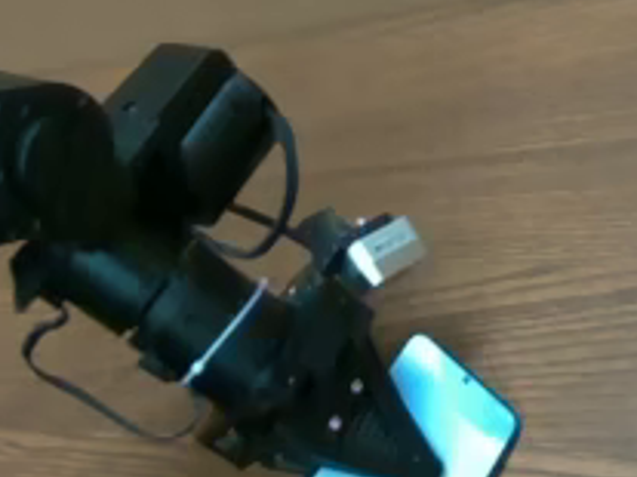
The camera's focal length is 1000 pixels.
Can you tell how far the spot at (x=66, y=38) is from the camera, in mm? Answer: Somewhere near 925 millimetres.
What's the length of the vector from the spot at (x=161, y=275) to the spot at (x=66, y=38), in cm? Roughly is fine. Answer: It's about 56 centimetres.
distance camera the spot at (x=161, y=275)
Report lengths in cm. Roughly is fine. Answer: I'd say 43 centimetres.
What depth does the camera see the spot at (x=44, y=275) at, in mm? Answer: The spot at (x=44, y=275) sits about 428 millimetres away.
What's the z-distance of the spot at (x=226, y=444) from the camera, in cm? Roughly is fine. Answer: The spot at (x=226, y=444) sits about 46 centimetres away.
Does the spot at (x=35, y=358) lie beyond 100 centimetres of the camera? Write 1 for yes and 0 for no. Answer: 0
